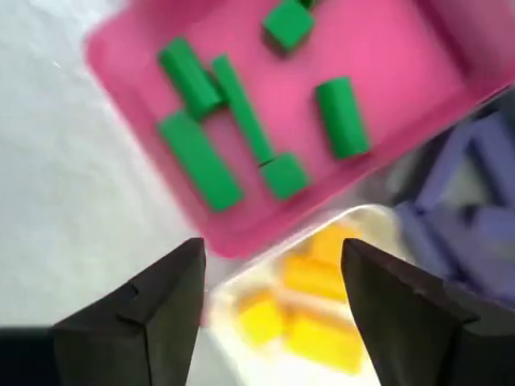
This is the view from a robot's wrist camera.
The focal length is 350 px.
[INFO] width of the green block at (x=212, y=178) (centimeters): 3
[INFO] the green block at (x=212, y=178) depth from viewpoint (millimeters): 284
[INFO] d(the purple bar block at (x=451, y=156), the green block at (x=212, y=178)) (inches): 7
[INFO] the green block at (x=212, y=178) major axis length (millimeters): 88
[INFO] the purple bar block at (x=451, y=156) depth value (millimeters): 272
